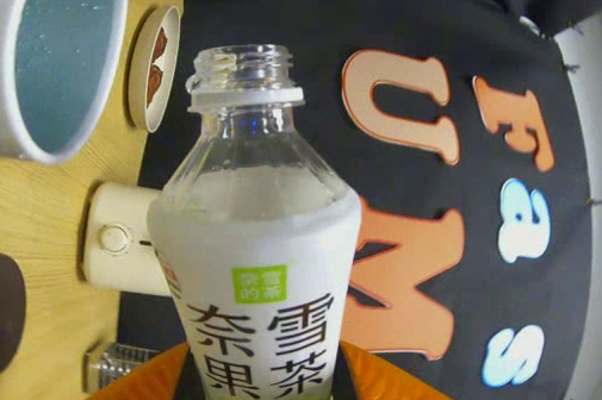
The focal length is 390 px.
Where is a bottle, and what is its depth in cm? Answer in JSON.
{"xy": [253, 211], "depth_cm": 8.5}
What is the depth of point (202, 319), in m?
0.095
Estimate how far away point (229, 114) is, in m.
0.093
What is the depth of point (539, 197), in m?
0.929
